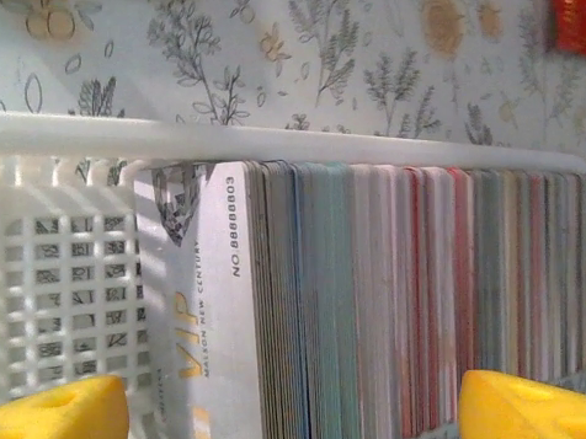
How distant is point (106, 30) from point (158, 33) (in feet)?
0.05

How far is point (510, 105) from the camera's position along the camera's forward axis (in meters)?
0.26

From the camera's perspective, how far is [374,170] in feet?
0.45

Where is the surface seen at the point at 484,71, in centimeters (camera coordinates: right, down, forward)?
(9.9, -7.7, 24.8)

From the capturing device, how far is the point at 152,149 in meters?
0.12

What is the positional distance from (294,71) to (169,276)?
9.4cm

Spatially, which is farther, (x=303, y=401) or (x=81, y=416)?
(x=303, y=401)

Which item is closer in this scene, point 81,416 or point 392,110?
point 81,416

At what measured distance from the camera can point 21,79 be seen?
0.14 m

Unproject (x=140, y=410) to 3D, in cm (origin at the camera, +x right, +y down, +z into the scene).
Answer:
(-4.9, 6.2, 15.5)

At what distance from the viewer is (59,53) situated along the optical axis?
141 millimetres

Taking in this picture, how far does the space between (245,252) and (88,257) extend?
5.9 cm

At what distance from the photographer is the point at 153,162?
147 millimetres

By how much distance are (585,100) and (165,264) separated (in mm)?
290

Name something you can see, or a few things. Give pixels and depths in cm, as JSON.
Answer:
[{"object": "silver VIP card", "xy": [200, 312], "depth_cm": 13.2}, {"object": "credit cards", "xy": [408, 301], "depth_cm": 14.5}]

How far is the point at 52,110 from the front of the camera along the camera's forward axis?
0.460 ft

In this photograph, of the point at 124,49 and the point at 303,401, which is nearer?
the point at 303,401

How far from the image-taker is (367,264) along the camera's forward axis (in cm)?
13.5
